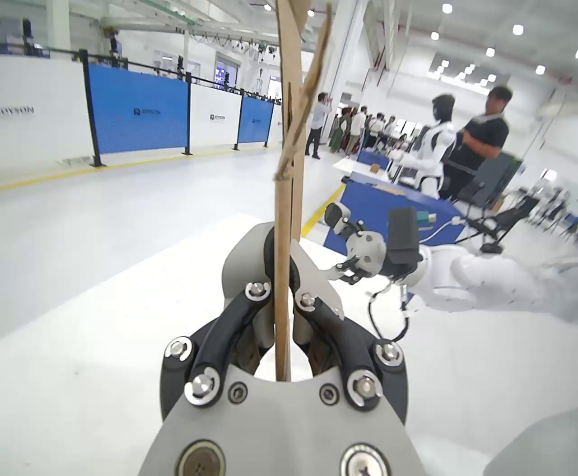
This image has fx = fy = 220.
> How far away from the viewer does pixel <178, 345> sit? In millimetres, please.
74 mm
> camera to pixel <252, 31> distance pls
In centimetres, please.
520.8 cm
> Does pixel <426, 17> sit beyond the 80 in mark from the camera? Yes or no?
yes
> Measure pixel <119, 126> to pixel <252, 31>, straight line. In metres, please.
5.033 m
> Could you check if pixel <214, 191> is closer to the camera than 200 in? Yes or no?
yes
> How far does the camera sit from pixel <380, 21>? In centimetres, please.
512.1 cm
